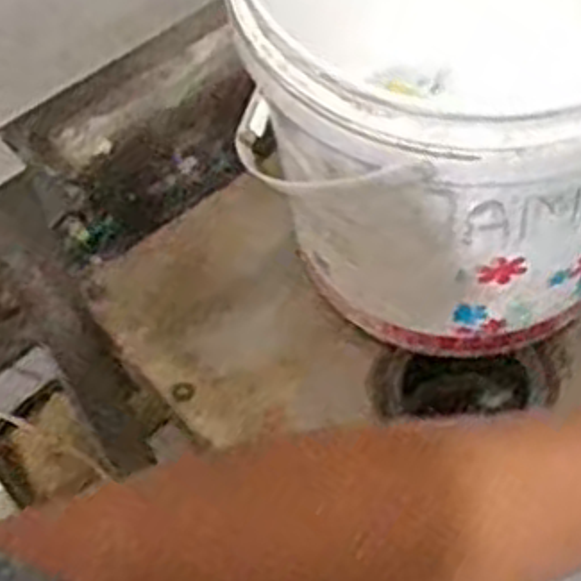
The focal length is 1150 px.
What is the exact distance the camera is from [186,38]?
1405 millimetres

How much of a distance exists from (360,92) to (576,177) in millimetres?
135

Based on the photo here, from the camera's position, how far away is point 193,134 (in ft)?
4.87

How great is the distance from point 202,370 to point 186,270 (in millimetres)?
89

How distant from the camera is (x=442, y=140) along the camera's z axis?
634mm

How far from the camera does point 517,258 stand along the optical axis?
746mm

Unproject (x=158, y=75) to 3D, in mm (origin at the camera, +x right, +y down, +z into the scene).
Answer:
(-156, -256, 1402)

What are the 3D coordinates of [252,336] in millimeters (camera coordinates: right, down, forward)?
(-29, 36, 909)

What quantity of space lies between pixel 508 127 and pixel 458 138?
2.8 centimetres

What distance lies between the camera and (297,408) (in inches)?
34.78

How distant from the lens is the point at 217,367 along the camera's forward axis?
908mm

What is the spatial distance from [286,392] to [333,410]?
0.127ft

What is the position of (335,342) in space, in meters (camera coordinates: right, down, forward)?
(0.034, 0.040, 0.881)

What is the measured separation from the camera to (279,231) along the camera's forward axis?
0.94 m

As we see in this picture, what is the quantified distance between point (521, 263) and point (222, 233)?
28.6 cm

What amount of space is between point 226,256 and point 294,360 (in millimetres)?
110

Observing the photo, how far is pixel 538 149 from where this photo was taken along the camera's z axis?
0.63 meters

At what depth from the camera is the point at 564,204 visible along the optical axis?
0.70 m
